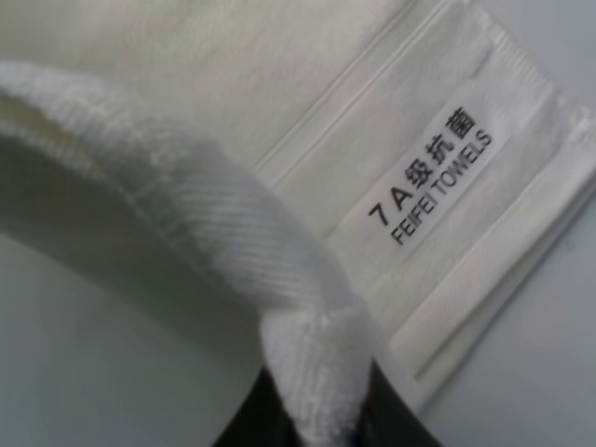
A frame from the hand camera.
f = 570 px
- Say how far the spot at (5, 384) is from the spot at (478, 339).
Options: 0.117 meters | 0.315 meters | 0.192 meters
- 0.192 meters
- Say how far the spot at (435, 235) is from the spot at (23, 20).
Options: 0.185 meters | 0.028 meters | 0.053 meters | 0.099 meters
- 0.185 meters
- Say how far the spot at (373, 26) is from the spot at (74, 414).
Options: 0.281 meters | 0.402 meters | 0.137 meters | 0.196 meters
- 0.196 meters
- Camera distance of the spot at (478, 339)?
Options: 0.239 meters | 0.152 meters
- 0.239 meters
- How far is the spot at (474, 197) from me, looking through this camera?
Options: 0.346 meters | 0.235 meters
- 0.235 meters
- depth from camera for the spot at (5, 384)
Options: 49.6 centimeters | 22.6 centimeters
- 22.6 centimeters
